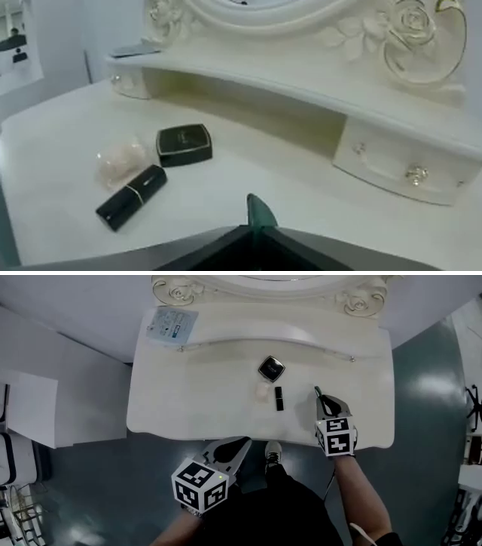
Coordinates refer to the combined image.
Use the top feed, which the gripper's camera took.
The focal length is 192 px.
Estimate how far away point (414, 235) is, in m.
0.148
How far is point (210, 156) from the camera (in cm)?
23.1
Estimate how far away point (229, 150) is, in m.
0.256
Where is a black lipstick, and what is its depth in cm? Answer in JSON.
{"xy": [130, 197], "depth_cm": 15.0}
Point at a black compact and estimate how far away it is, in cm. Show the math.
Location: (184, 143)
Edges: (156, 149), (211, 140)
Span in pixels = sqrt((211 - 156)^2 + (149 - 140)^2) = 56 px
Physical span ≈ 6.8 cm
Distance from the camera = focal length * physical span / span in pixels = 192 * 6.8 / 56 = 23.3 cm
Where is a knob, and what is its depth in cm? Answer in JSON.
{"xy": [414, 174], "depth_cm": 17.3}
